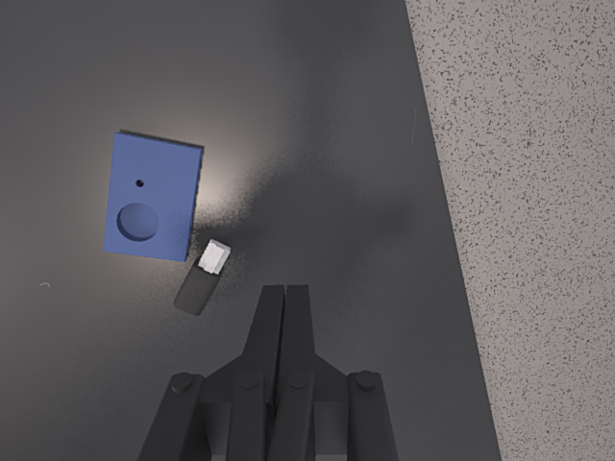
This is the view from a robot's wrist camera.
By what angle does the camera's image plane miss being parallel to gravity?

approx. 73 deg

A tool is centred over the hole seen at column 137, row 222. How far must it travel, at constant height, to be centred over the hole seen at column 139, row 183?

approx. 2.0 centimetres

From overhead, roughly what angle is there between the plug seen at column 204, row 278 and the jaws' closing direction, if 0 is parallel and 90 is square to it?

approx. 59 deg

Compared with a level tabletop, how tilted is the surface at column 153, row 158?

approx. 0 deg

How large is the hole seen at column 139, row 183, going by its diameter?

approx. 0.4 centimetres

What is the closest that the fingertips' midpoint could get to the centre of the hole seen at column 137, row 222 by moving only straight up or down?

approx. 6.8 centimetres

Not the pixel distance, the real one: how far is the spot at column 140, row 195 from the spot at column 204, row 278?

approx. 5.3 centimetres

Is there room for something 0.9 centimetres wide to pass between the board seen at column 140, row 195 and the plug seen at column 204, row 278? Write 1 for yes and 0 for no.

0

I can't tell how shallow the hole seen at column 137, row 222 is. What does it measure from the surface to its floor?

approx. 0.6 centimetres

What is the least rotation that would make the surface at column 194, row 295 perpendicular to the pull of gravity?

approx. 0 deg

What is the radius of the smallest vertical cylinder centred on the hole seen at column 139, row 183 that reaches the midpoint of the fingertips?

approx. 7.1 centimetres

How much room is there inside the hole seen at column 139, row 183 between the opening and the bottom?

approx. 0.7 centimetres

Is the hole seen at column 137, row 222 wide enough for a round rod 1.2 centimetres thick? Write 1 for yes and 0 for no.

1

